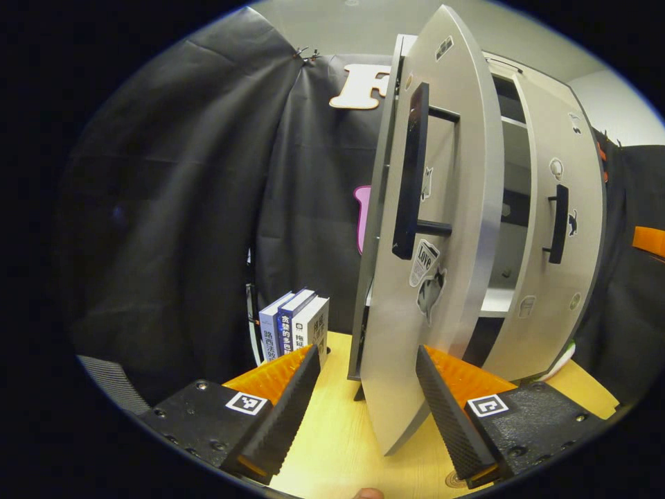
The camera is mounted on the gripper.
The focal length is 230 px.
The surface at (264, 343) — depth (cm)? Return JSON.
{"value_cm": 43.9}
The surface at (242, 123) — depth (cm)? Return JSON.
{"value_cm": 52.0}
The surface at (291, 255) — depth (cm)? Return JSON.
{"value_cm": 77.4}
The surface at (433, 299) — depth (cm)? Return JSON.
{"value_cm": 13.6}
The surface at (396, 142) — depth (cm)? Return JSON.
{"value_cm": 28.4}
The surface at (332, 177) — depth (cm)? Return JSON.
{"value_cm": 72.6}
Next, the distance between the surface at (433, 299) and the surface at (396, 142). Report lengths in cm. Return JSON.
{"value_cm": 26.6}
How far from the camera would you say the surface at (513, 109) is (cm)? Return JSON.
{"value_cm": 34.5}
